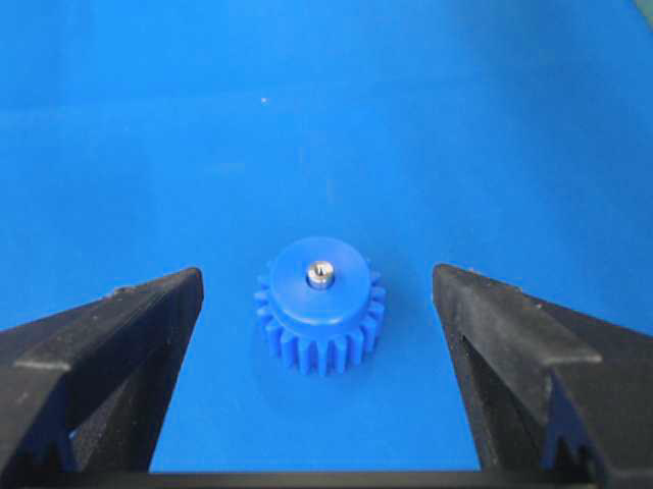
Input: At what distance from the camera does the spot at pixel [610, 294] appear?
Output: 0.357m
Input: distance from the spot at pixel [355, 188] to the spot at pixel [18, 468]?
Output: 0.329m
Input: Depth reading at the spot at pixel [18, 468]?
Output: 0.079m
Input: From the camera, how far is the spot at pixel [231, 163]?
Output: 0.408m
Input: How far into the scene is the spot at pixel [267, 170], counting from the camera?
Output: 0.405m
Input: Let me know the depth of the spot at pixel [233, 417].
Output: 0.319m
Input: Using depth, how far is the spot at pixel [267, 170] from the spot at pixel [231, 163]?
Output: 0.024m
Input: From where this photo was taken, how far away is the spot at pixel [355, 188]?
Output: 0.397m
